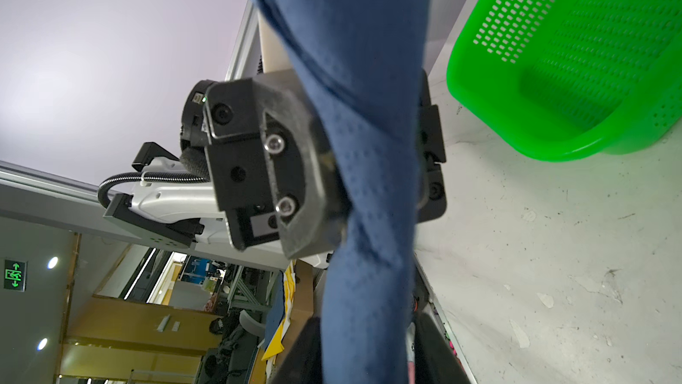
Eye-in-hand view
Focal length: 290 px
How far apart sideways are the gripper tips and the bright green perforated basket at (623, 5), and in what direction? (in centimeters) 28.2 right
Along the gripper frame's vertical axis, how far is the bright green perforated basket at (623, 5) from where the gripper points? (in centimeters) 9.0 up
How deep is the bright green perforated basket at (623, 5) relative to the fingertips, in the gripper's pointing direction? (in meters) 0.284
